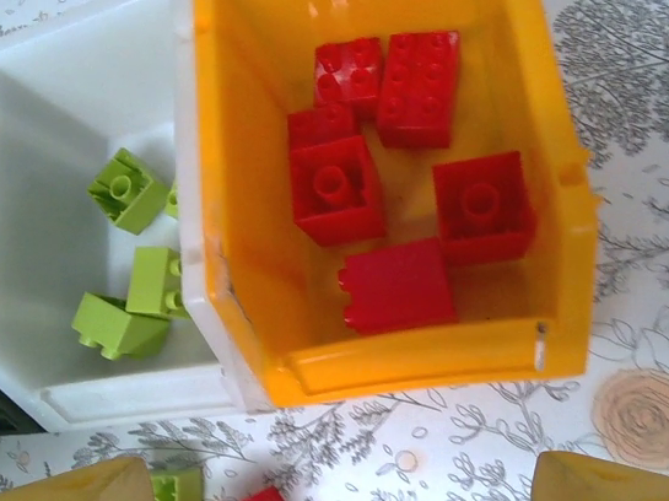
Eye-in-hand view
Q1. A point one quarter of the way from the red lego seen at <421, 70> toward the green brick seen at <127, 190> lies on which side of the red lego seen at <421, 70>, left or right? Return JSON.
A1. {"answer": "left"}

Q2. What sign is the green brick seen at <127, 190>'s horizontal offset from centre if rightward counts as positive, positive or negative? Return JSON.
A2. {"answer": "negative"}

